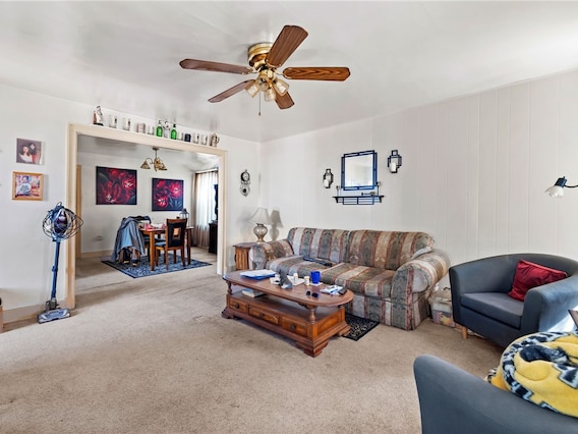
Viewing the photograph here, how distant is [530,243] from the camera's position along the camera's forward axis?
283 cm

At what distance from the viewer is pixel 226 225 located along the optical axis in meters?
4.89

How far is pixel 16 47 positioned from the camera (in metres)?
2.12

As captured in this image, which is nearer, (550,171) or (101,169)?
(550,171)

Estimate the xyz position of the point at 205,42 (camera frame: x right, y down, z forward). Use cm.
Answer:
(-63, -131, 207)

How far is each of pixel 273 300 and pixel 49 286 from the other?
2581mm

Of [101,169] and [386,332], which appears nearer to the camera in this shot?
[386,332]

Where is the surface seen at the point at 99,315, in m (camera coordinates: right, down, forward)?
(-2.11, 1.09, 3.01)

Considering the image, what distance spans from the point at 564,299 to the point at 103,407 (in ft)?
9.81

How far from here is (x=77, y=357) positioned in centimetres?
217

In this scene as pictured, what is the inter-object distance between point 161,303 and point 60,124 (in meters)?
2.39

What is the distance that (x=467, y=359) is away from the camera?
7.30 feet

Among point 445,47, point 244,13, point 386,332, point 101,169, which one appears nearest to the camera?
point 244,13

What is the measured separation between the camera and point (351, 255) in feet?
12.5

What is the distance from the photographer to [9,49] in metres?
2.15

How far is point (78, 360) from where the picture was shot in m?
2.13

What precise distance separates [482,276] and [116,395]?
3048 mm

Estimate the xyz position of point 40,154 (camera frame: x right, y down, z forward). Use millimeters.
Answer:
(-2749, -690, 2981)

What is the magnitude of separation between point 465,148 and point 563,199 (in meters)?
0.98

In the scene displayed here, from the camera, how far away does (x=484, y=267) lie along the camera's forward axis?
262 centimetres

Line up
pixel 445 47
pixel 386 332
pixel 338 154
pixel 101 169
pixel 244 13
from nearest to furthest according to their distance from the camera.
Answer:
1. pixel 244 13
2. pixel 445 47
3. pixel 386 332
4. pixel 338 154
5. pixel 101 169

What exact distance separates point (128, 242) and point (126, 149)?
201cm

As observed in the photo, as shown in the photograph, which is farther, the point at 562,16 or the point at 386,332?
the point at 386,332
